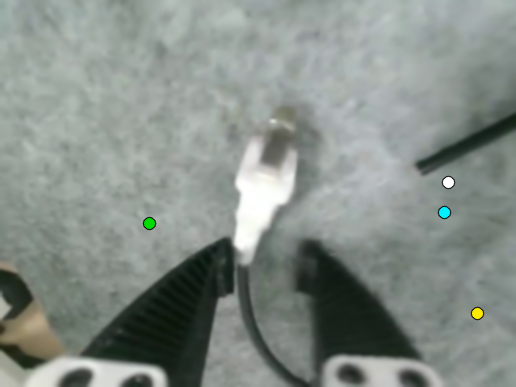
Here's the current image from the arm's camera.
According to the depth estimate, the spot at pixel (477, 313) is 5.2 inches from the camera.
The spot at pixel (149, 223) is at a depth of 4.9 inches.
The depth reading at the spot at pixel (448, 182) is 4.3 inches.
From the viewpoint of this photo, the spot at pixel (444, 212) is 4.5 inches away.
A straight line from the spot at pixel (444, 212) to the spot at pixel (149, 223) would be 3.8 inches long.
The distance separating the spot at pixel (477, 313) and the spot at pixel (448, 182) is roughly 2.2 inches.
